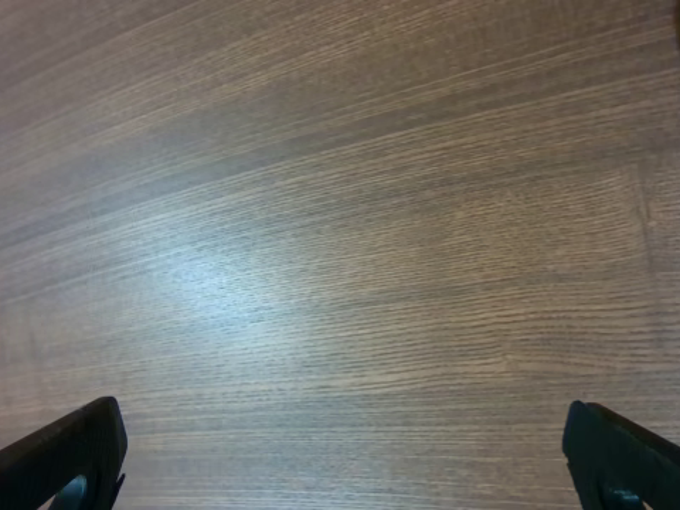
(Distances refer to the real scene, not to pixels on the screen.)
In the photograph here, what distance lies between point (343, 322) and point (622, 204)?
0.543ft

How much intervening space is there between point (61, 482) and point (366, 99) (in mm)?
253

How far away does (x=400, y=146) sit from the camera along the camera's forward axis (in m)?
0.273

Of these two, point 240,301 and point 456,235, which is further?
point 240,301

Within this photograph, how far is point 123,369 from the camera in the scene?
13.53 inches

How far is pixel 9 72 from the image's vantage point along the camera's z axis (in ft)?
1.333

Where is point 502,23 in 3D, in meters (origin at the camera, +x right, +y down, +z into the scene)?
(0.092, -0.131, 0.254)

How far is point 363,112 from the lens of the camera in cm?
28.3

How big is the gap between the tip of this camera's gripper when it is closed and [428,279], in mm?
177

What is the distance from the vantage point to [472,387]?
0.252m

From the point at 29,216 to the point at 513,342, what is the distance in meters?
0.390

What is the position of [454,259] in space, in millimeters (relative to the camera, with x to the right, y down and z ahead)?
(65, 3, 259)

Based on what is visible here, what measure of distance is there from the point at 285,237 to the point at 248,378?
0.097 m

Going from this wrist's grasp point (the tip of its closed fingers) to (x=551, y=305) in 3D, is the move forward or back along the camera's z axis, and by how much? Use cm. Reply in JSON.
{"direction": "forward", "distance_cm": 14.4}

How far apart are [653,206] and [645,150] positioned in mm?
28

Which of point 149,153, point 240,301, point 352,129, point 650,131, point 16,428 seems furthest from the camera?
point 16,428

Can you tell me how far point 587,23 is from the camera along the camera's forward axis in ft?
0.781

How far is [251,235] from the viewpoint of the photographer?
30.8cm

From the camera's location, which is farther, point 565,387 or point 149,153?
point 149,153

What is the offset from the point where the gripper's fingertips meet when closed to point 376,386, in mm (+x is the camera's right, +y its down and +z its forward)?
(19, 43, 178)

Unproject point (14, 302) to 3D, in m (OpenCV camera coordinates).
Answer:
(-0.273, 0.040, 0.391)

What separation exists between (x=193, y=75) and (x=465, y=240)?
226 mm

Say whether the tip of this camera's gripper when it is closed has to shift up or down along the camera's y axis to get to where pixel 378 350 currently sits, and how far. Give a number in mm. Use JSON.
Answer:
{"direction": "down", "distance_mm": 22}

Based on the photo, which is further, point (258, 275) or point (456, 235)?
point (258, 275)

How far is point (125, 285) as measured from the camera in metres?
0.347

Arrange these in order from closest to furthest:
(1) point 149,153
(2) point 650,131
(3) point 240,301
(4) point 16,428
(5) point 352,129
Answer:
1. (2) point 650,131
2. (5) point 352,129
3. (3) point 240,301
4. (1) point 149,153
5. (4) point 16,428

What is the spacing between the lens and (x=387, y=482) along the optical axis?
0.877 feet
